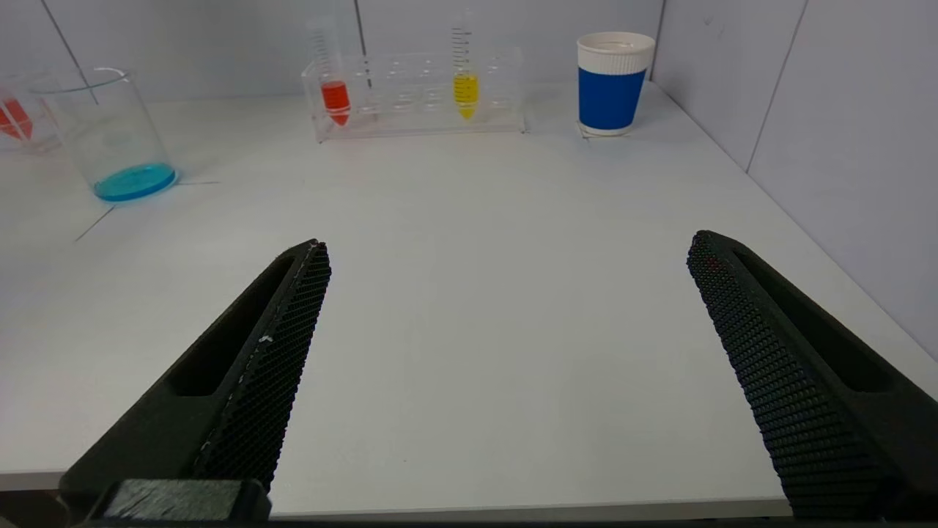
Query: What's the physical length of the cup seen at (613,52)? Give it in centimeters.
Result: At its longest, the cup seen at (613,52) measures roughly 11.0 centimetres.
Query: What gripper opening do I need for the cup seen at (613,52)? Give it in centimeters.
Result: The cup seen at (613,52) is approximately 6.4 centimetres in width.
Query: Estimate the camera's range to the cup seen at (613,52). Give it in centimeters.
Result: The z-distance from the camera to the cup seen at (613,52) is 45.8 centimetres.
